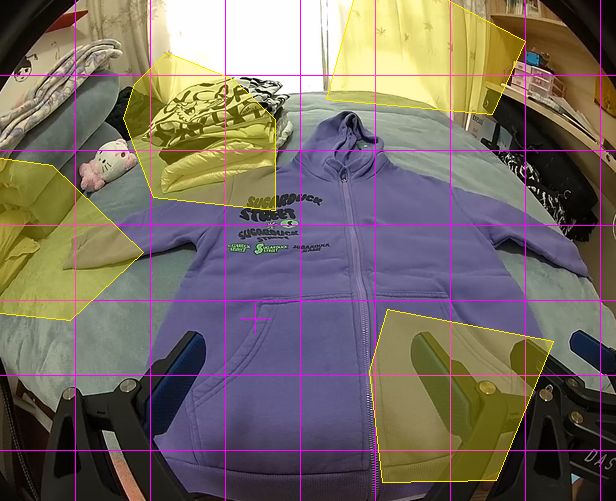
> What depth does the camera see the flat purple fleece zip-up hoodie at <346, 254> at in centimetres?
32.8
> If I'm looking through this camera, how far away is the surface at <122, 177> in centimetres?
61.4
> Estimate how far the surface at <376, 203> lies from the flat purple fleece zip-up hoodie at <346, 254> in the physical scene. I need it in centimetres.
14.0
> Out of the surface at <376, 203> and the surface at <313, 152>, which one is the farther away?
surface at <313, 152>
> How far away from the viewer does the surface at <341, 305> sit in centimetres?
26.0
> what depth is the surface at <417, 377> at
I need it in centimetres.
19.3
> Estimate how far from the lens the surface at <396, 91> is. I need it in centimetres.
108.0
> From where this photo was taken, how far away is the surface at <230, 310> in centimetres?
26.8
